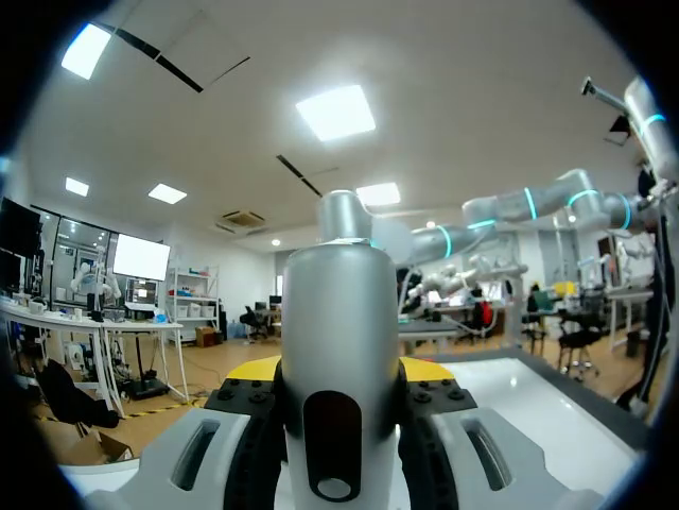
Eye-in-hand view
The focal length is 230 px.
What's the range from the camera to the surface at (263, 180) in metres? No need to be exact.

2.9

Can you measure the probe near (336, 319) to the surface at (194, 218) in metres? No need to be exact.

4.9

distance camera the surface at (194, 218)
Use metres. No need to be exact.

3.8

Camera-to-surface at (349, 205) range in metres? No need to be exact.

0.4

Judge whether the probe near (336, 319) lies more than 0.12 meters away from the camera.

no

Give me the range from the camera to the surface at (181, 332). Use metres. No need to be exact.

3.5

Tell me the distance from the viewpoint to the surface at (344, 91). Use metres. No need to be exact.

1.4

